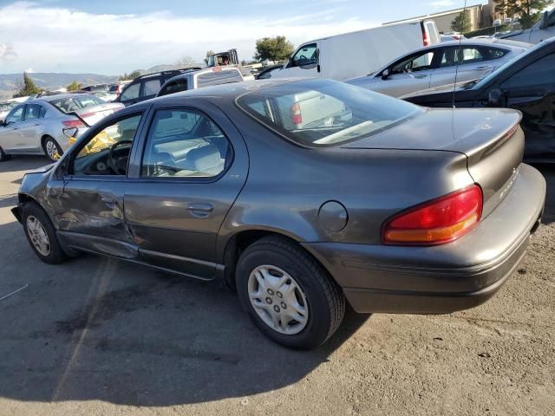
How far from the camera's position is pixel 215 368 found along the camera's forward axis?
2820mm

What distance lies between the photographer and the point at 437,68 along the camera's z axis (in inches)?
372

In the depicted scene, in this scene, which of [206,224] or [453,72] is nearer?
[206,224]

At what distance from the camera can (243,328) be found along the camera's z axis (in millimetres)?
3197

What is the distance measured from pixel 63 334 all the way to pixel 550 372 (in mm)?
3069

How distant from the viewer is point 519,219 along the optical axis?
2.54 metres

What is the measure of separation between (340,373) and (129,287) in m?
2.13

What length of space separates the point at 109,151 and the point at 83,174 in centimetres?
29

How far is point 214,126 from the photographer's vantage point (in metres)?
3.03

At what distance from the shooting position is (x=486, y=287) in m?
2.26

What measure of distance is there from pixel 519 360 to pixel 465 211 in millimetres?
910

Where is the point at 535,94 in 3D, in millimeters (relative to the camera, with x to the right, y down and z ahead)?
(2572, -1128, 4777)

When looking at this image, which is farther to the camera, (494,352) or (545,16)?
(545,16)

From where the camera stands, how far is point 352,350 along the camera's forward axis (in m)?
2.81

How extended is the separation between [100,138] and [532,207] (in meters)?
3.31

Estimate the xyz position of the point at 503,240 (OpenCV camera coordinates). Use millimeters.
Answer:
(1110, 160, 2354)

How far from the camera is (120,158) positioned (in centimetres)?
380

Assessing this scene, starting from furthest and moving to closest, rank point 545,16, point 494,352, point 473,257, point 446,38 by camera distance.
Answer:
point 446,38
point 545,16
point 494,352
point 473,257

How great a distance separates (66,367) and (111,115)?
1.88 meters

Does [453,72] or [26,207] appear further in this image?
[453,72]

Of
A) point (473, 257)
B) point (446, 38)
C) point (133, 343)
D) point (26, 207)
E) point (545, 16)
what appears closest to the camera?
point (473, 257)

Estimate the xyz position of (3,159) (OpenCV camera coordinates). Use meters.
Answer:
(-7.20, -1.27, 12.60)

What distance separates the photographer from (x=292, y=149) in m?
2.63
